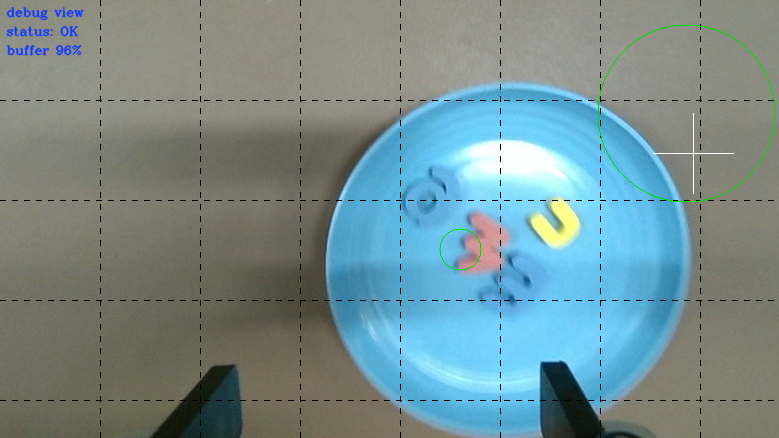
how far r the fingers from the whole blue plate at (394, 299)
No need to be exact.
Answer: The gap from the gripper tips to the whole blue plate at (394, 299) is around 5 inches.
